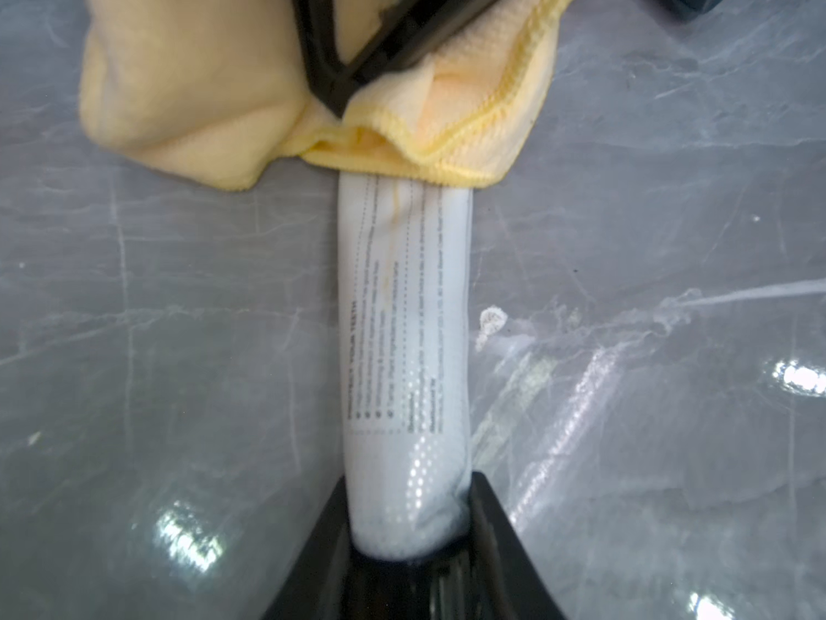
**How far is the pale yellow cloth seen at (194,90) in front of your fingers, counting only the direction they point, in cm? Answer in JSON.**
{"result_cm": 3.5}

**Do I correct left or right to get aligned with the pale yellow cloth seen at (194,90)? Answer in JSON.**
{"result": "left"}

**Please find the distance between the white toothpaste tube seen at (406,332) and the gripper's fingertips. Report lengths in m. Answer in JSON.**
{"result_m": 0.040}

